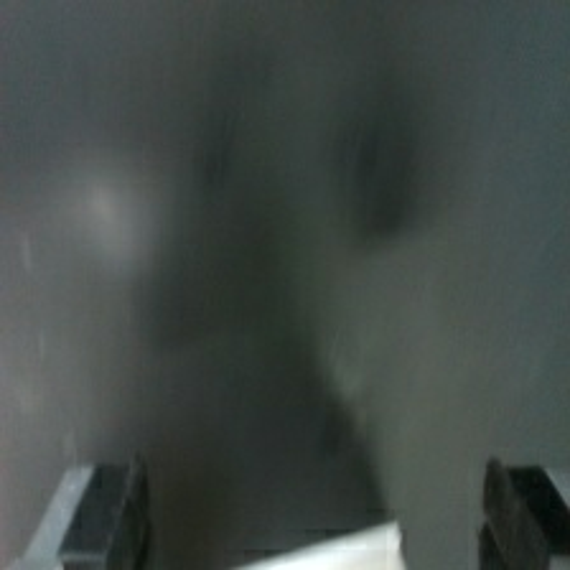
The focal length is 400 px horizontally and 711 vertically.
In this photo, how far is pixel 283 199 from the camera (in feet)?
0.31

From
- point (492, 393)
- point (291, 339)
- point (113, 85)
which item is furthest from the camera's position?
point (492, 393)

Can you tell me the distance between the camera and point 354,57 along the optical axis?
90 millimetres

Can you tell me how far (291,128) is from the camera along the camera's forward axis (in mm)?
91

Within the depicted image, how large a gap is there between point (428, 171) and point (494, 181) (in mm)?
20

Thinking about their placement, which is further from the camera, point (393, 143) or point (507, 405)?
point (507, 405)

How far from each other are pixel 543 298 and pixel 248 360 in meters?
0.09

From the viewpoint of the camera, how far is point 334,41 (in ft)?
0.29

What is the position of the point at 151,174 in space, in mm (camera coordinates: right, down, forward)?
(-30, -13, 87)

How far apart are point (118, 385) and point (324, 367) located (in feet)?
0.17

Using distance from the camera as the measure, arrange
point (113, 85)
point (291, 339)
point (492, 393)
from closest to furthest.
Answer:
point (113, 85) → point (291, 339) → point (492, 393)

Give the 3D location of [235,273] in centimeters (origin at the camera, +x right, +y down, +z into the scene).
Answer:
(-1.3, -0.1, 9.7)

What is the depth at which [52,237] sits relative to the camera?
0.283 ft

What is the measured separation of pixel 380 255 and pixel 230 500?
58 millimetres

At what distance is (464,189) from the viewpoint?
0.345ft

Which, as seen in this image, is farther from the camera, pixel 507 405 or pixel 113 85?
pixel 507 405

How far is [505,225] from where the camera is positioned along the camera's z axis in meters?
0.11

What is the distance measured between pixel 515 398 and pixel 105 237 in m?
0.12

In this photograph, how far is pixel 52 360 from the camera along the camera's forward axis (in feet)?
0.31

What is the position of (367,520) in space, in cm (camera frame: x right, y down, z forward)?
(2.6, 4.4, 13.1)

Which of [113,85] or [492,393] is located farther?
[492,393]

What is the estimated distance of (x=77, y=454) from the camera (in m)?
0.10

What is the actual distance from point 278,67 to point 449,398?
0.258 ft
